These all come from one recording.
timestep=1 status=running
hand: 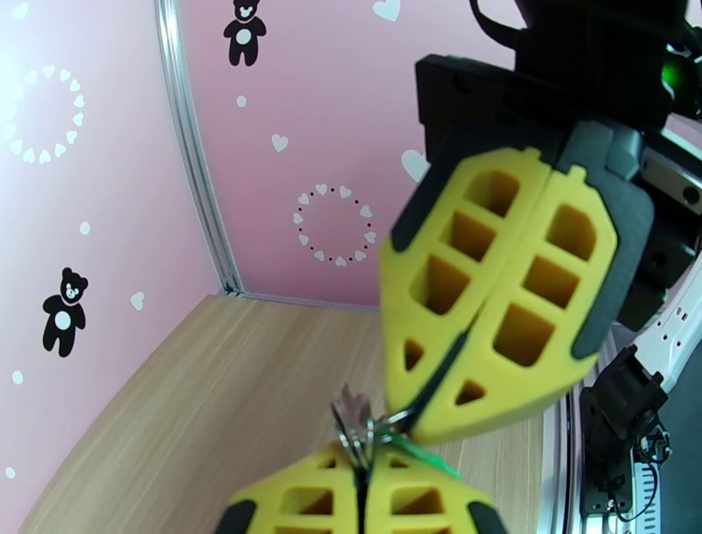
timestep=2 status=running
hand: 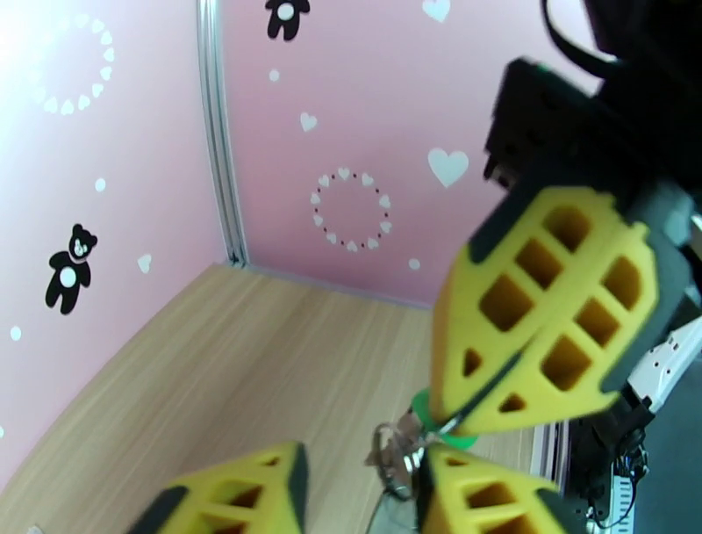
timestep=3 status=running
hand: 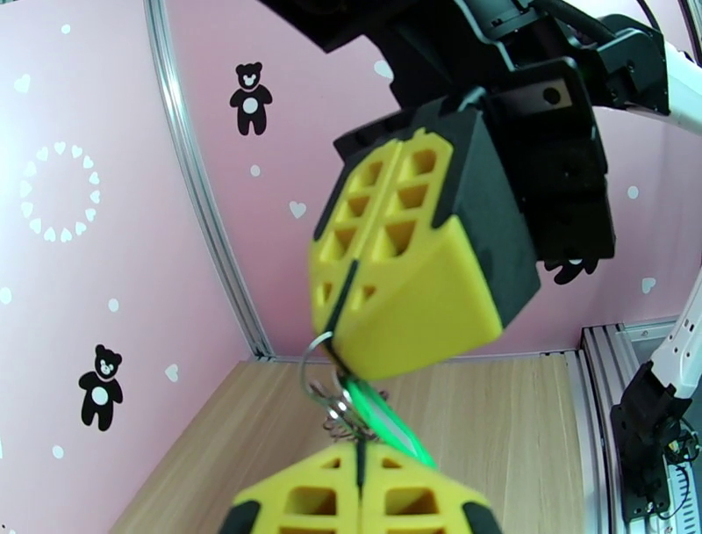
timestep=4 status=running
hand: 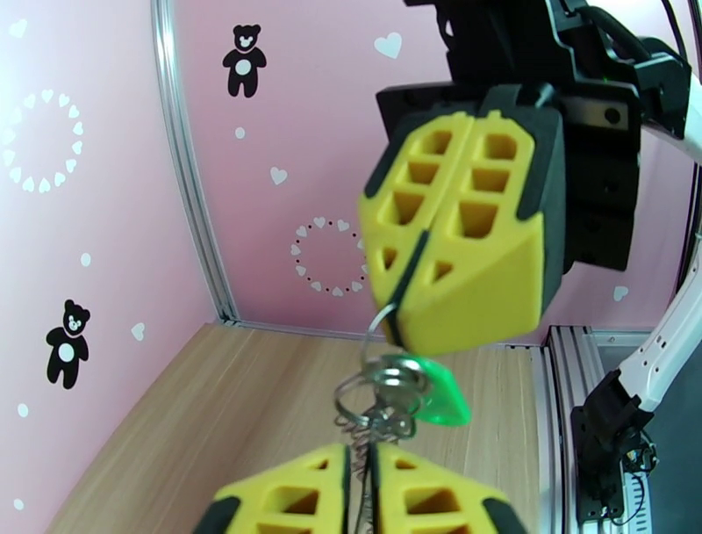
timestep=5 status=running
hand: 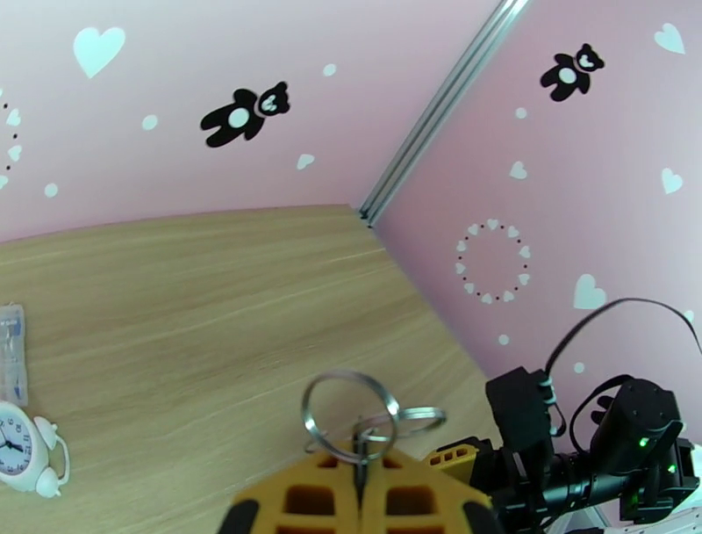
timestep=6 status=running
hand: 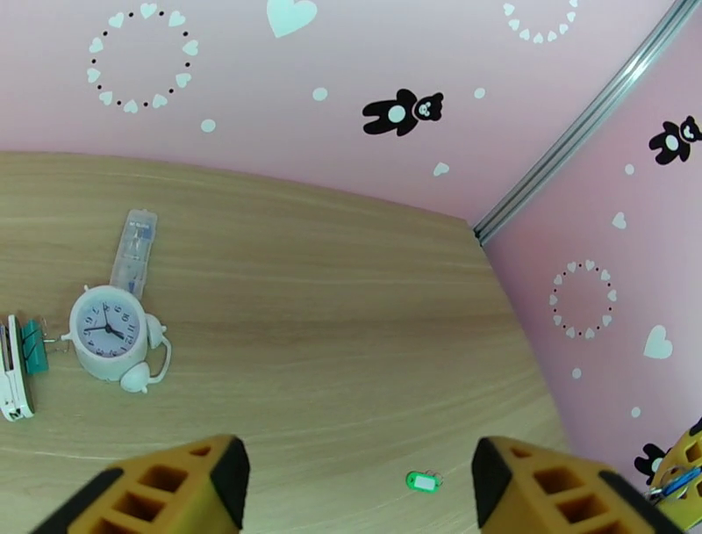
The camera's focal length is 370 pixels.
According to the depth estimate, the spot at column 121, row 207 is 40.2 cm from the camera.
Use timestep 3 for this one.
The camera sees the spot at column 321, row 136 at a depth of 62.6 cm.
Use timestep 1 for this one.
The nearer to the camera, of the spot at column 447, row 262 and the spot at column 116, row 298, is the spot at column 447, row 262.
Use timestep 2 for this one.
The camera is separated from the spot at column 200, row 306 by 67.1 cm.
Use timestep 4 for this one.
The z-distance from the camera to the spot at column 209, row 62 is 59.5 cm.
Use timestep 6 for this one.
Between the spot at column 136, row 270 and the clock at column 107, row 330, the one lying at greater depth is the spot at column 136, row 270.
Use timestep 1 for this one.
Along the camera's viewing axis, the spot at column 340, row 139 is 60.9 cm out.
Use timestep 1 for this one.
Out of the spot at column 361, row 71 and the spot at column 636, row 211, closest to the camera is the spot at column 636, row 211.
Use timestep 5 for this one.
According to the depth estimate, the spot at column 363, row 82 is 58.4 cm from the camera.
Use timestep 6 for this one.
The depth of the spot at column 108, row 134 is 41.8 cm.
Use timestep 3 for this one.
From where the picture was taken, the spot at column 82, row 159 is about 47.9 cm away.
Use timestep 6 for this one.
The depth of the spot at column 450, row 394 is 50.7 cm.
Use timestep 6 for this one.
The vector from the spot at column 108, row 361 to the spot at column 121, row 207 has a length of 23.5 cm.
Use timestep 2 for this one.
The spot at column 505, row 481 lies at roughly 6.7 cm from the camera.
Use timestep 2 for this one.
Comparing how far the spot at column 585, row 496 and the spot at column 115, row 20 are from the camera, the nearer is the spot at column 585, row 496.
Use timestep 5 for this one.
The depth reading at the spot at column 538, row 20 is 54.3 cm.
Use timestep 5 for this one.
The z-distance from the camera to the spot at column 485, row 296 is 73.4 cm.
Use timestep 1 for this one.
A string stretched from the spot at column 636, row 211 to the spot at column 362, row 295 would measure 70.7 cm.
